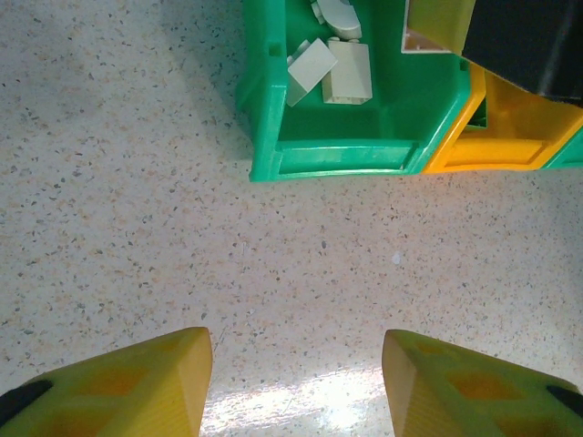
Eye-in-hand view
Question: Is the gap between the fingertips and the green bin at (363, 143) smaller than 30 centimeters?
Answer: yes

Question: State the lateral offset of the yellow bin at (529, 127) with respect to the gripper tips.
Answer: Roughly 19.2 centimeters right for the yellow bin at (529, 127).

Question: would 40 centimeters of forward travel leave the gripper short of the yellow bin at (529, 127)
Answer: no

